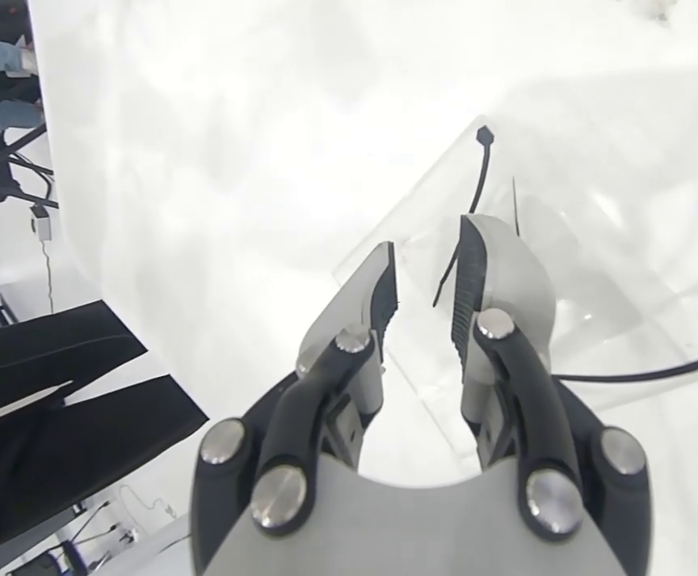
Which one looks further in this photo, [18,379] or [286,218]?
[18,379]

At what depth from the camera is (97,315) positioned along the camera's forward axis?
0.836 m

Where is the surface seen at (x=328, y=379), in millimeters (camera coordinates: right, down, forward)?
(-3, 19, 85)

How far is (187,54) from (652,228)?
28.8 centimetres

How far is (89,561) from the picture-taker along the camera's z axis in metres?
5.186

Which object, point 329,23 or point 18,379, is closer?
point 329,23

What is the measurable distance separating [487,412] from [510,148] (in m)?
0.102

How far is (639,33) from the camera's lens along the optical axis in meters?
0.090

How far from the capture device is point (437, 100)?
0.143 m

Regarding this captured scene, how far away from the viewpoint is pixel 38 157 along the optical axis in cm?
269.6

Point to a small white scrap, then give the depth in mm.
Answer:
[653,5], 86 mm

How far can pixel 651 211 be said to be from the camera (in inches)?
4.12

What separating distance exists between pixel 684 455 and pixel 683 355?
42 millimetres

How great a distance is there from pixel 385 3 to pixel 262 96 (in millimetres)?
96

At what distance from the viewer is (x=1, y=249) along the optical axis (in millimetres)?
3943

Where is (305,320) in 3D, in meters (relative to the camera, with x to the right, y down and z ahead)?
(-0.025, 0.019, 0.255)

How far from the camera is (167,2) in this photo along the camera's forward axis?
242 mm

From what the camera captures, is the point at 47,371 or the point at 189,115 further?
the point at 47,371

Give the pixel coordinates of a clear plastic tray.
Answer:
(599, 302)
